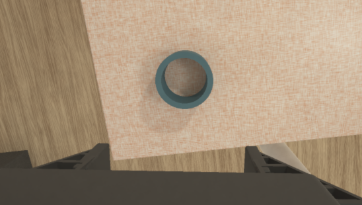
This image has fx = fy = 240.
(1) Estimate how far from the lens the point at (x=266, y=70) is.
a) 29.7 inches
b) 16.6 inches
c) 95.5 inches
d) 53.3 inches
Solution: b) 16.6 inches
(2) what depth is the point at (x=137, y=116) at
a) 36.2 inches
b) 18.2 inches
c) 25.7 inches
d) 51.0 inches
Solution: b) 18.2 inches
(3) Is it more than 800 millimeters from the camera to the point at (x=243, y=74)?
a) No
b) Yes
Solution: a) No
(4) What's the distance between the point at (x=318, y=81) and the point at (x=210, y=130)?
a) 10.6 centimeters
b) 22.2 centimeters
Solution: b) 22.2 centimeters
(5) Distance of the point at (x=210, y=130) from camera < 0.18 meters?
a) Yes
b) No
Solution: b) No
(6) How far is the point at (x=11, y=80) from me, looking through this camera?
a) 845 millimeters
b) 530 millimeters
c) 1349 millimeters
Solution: c) 1349 millimeters
